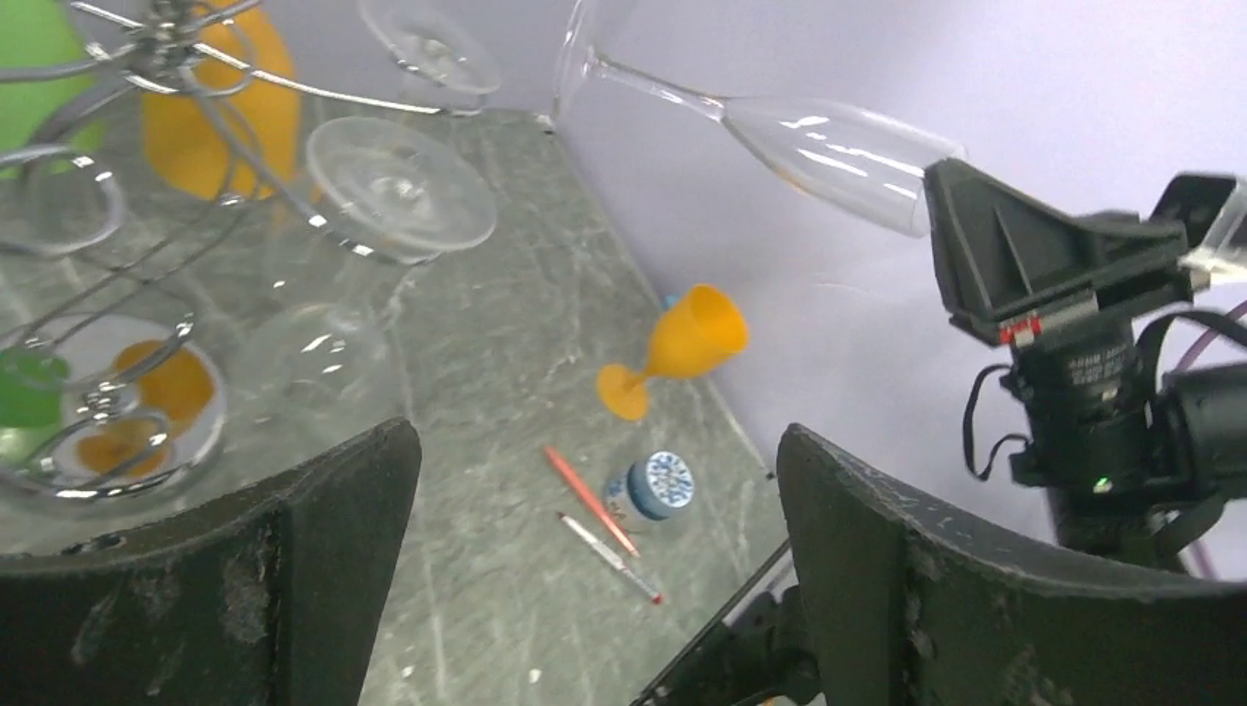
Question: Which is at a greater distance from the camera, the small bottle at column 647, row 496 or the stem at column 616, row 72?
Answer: The stem

